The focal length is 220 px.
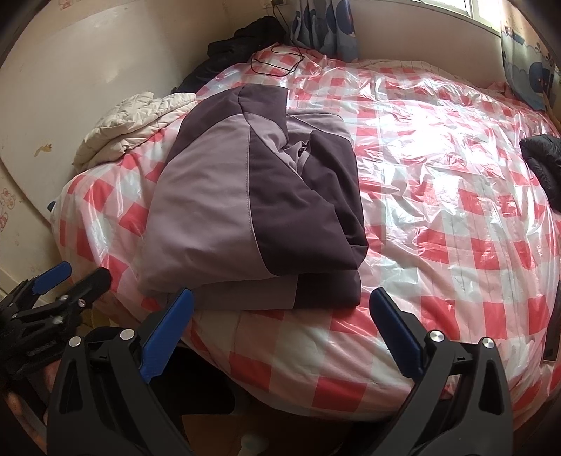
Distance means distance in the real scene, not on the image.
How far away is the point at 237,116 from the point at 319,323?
270 mm

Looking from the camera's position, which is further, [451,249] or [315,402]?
[451,249]

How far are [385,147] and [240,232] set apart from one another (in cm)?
39.4

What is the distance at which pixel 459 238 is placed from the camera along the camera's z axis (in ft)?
0.83

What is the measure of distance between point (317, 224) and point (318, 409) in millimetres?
213

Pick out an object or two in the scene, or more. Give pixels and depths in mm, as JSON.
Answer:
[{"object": "purple jacket", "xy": [252, 196], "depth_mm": 200}, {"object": "bed", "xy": [421, 218], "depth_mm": 291}]

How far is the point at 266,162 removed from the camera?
218mm

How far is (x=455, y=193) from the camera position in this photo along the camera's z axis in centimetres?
30.3

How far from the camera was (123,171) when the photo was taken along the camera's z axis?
0.36 m

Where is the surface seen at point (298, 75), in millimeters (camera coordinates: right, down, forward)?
(73, -616, 708)

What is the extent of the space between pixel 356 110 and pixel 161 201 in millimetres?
583

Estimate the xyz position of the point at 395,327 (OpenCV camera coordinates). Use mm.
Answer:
(51, 43, 79)

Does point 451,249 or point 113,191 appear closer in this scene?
point 451,249

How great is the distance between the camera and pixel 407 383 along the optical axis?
161 mm

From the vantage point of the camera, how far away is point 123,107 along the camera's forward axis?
16.32 inches

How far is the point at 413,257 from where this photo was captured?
0.26m

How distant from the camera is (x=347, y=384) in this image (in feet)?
0.60

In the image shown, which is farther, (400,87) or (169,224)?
(400,87)
